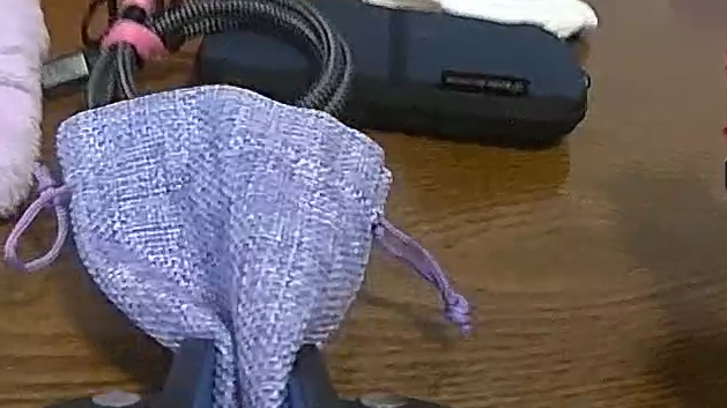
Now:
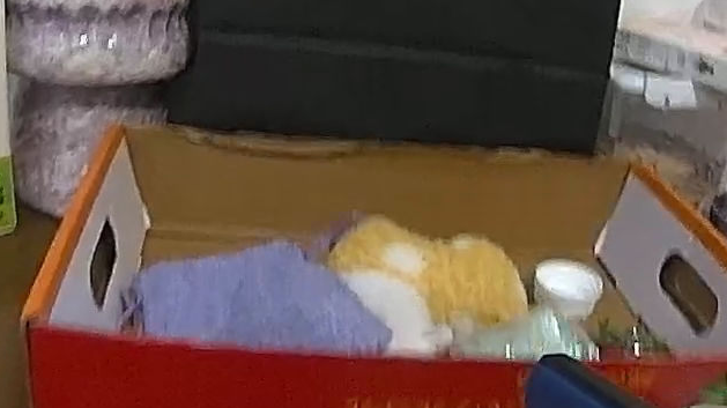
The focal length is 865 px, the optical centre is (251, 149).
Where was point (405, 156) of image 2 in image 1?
out of view
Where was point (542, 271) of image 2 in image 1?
out of view
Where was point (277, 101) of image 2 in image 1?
out of view
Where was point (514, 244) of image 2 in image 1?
out of view
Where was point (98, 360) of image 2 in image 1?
out of view
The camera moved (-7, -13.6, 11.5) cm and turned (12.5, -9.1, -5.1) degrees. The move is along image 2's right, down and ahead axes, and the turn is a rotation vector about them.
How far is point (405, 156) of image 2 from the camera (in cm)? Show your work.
Match in image 1: out of view, so can't triangulate
Estimated depth ≈ 51.0 cm
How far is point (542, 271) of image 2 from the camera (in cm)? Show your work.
Match in image 1: out of view, so can't triangulate
Estimated depth ≈ 47.7 cm
